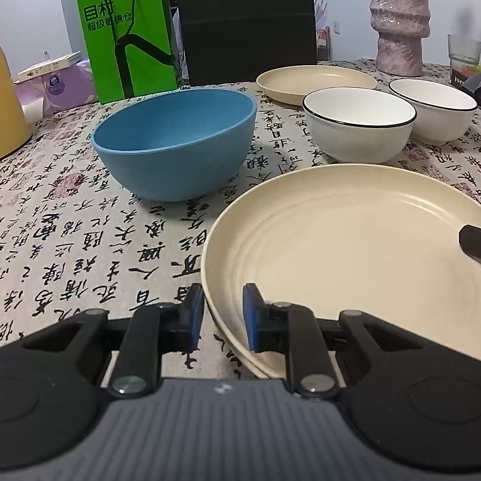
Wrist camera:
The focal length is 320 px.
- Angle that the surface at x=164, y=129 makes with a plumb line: 26 deg
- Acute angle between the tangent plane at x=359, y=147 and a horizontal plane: 70 deg
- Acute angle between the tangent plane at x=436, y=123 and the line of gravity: 20 deg
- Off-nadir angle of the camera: 47 deg
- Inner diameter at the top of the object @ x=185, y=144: 6 inches
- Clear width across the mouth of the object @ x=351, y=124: 4 inches
